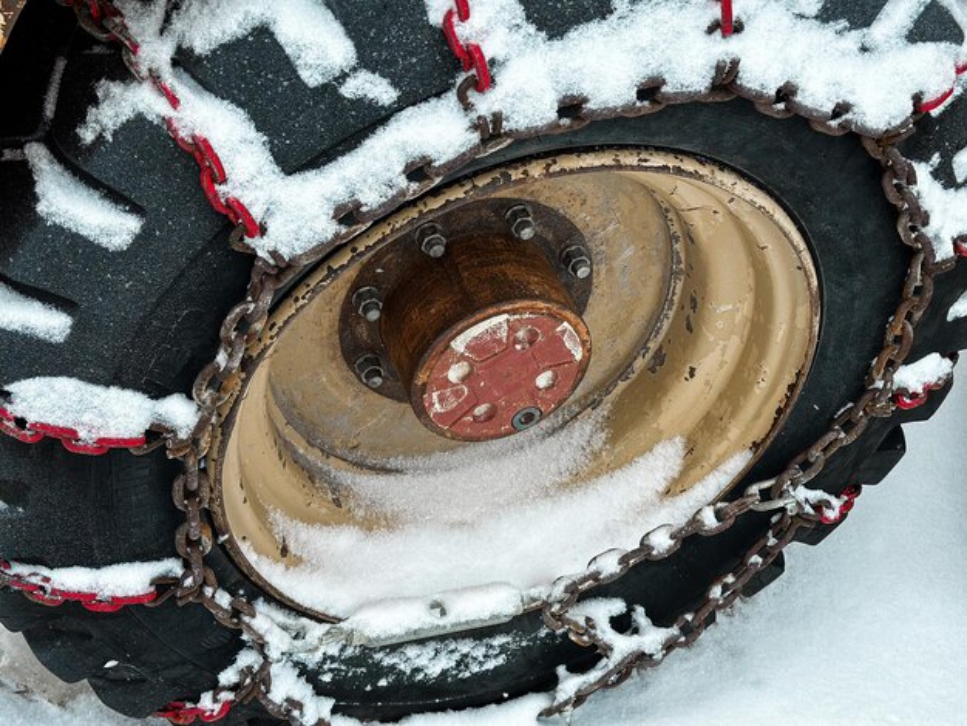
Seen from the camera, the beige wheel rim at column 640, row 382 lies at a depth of 216 centimeters.
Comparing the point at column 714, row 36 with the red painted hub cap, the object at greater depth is the red painted hub cap.
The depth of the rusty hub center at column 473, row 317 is 183 centimeters.
